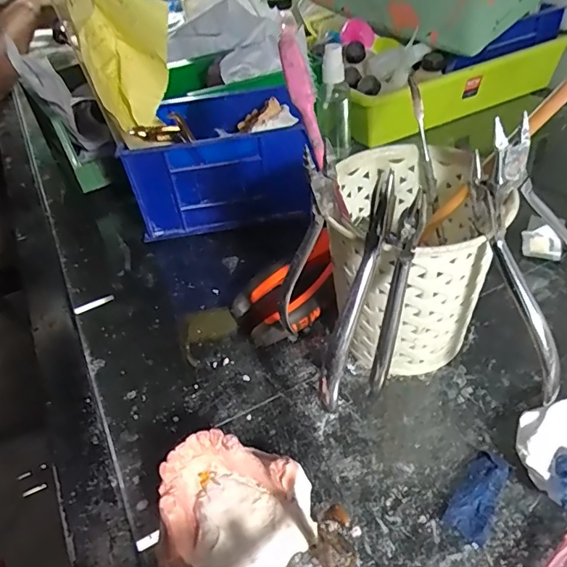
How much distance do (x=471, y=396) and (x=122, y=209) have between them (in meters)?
0.373

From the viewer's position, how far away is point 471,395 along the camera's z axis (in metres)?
0.295

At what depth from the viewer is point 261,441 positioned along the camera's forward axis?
289mm

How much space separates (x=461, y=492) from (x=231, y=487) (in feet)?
0.386

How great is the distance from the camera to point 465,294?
265 mm

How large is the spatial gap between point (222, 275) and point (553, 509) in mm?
271

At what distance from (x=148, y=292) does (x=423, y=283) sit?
22.8cm

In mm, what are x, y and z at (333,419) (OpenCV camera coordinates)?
(30, 81, 291)

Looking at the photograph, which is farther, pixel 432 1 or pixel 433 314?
pixel 432 1

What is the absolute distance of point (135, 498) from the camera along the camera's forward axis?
270mm

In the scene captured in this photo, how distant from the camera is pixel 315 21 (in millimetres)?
619

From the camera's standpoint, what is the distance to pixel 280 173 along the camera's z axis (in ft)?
1.358

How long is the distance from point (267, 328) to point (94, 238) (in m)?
0.247

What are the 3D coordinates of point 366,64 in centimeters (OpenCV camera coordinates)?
(8.9, -23.3, 52.1)

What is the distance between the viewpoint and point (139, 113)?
41.7 cm

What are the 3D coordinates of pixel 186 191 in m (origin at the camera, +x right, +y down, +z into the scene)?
(-0.082, -0.078, 0.414)

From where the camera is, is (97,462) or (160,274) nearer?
(97,462)

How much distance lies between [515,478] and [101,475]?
228mm

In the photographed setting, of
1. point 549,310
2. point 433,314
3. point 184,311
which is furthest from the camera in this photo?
point 184,311

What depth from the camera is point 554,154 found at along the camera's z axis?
0.665 meters

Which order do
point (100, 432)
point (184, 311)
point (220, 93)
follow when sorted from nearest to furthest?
1. point (100, 432)
2. point (184, 311)
3. point (220, 93)

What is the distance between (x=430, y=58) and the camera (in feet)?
1.648

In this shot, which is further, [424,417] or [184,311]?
[184,311]
